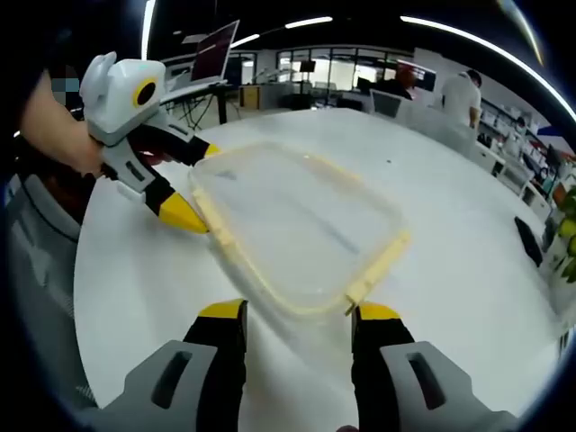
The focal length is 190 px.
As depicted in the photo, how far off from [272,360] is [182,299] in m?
0.089

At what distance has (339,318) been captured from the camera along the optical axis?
13.0 centimetres

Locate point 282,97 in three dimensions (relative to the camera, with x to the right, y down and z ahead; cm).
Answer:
(-37.1, -327.0, 438.8)

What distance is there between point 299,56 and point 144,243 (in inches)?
239.73

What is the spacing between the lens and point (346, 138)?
18.07 inches

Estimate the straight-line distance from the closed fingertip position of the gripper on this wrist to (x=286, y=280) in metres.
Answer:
0.027

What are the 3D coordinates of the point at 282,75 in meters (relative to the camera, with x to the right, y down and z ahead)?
(-0.390, -4.071, 4.268)

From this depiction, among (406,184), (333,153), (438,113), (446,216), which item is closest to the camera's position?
(446,216)

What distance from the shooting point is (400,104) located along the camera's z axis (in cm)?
76.3

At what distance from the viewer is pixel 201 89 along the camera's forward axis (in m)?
0.442

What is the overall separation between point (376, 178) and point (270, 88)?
16.995 ft

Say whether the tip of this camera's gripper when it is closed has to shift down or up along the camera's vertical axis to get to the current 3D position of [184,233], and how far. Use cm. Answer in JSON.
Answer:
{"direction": "up", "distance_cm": 3.9}

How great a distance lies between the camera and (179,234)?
186 mm

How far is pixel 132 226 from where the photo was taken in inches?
7.39

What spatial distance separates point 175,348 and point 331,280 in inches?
4.87

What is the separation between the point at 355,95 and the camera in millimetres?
3624

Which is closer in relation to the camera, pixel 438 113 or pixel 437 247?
pixel 437 247

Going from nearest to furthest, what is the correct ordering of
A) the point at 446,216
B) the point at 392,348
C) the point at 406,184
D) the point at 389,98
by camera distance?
the point at 392,348
the point at 446,216
the point at 406,184
the point at 389,98

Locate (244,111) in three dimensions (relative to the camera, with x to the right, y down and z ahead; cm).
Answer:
(-132.2, -276.7, 420.9)

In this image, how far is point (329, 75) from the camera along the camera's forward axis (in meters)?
4.076

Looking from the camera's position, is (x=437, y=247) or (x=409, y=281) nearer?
(x=409, y=281)

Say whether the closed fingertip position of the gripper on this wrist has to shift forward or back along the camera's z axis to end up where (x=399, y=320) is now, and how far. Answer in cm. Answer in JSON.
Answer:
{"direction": "back", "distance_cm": 5.4}

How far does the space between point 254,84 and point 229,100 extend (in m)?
0.838

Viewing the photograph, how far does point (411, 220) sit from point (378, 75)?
18.021 ft

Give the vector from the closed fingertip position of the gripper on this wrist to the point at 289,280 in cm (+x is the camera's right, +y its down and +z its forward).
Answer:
(-1.7, -0.7, 1.9)

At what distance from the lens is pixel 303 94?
4199mm

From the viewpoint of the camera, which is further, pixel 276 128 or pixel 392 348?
pixel 276 128
